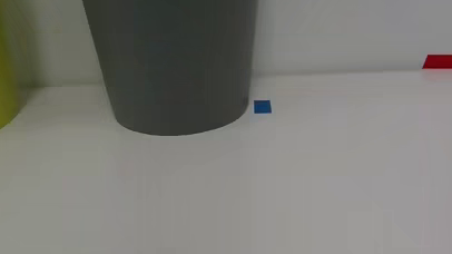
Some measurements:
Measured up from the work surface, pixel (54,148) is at 0.0 cm.
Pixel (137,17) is 12.1 cm above the work surface.
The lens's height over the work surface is 19.8 cm.
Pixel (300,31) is 5.6 cm above the work surface.
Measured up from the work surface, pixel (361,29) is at 5.5 cm.
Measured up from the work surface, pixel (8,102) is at 2.2 cm.
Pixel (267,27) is 6.4 cm above the work surface.
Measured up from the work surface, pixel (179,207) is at 0.0 cm.
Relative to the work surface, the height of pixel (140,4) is 13.1 cm.
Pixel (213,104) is 2.8 cm above the work surface.
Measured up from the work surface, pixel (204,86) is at 5.1 cm.
